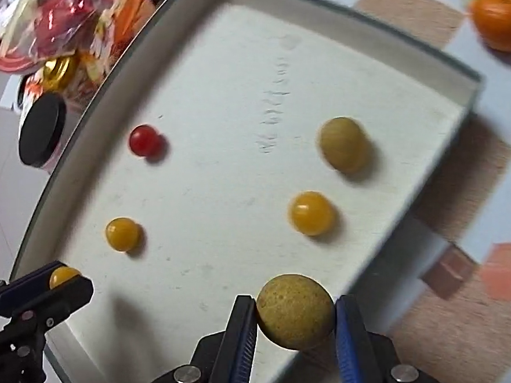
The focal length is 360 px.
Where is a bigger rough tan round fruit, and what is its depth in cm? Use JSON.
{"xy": [296, 312], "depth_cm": 11.1}
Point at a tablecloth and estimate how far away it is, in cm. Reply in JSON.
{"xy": [506, 343], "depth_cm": 15.2}
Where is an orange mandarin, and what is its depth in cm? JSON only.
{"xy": [502, 19], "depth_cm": 14.5}
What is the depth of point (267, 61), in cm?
21.0
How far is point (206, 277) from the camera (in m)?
0.202
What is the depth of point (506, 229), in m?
0.160
